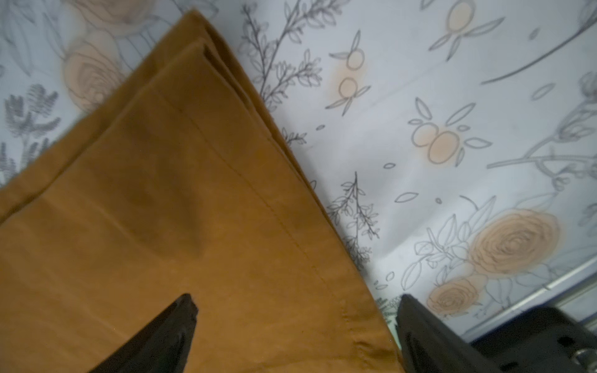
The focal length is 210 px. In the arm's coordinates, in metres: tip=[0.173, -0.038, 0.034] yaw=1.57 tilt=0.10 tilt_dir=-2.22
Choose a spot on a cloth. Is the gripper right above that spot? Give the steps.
Cloth: pixel (168, 202)
Spot straight below the gripper: (299, 269)
Error right in the picture: about -0.064 m
Error up in the picture: about 0.037 m
Picture right, in the arm's axes = (cos(yaw), sin(yaw)) = (cos(1.57), sin(1.57)) = (0.001, 1.000)
Picture up, in the arm's axes = (-sin(yaw), cos(yaw)) = (-1.000, 0.001)
Move = error right * picture right + error up * picture up = -0.064 * (0.001, 1.000) + 0.037 * (-1.000, 0.001) = (-0.037, -0.064) m
New position = tip + move = (0.173, -0.038) + (-0.037, -0.064) = (0.136, -0.102) m
Distance to move = sqrt((-0.037)^2 + (-0.064)^2) = 0.074 m
Lined up (within 0.02 m)? 0.074 >= 0.02, so no
